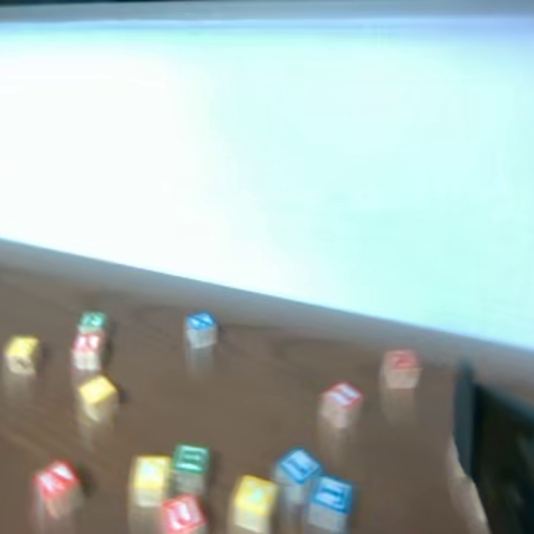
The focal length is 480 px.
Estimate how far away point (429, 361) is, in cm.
56.4
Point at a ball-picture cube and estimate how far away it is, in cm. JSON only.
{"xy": [343, 399], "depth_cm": 48.2}
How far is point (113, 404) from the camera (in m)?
0.52
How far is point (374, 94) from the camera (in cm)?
50.0
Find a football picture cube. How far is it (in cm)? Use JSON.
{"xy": [295, 475], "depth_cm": 41.3}
